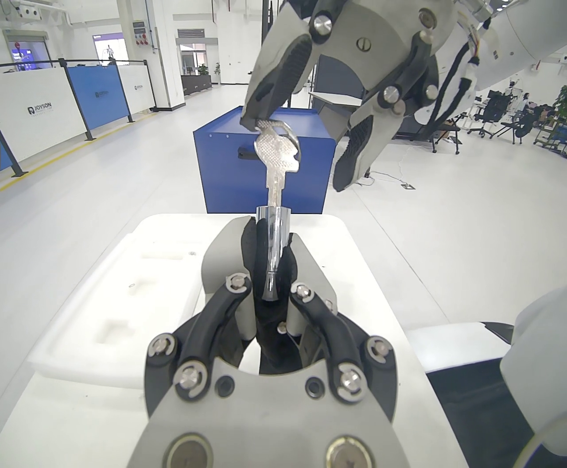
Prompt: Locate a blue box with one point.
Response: (231, 177)

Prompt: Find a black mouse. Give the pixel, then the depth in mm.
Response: I can't tell, because I don't see any black mouse.

